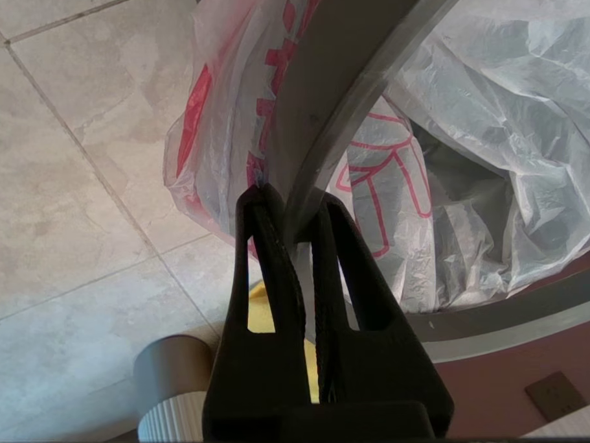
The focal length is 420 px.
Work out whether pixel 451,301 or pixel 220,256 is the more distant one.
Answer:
Pixel 220,256.
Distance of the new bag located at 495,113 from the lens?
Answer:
About 18.6 centimetres.
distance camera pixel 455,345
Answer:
About 20.0 centimetres.
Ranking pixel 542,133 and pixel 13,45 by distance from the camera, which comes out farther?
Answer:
Pixel 13,45.
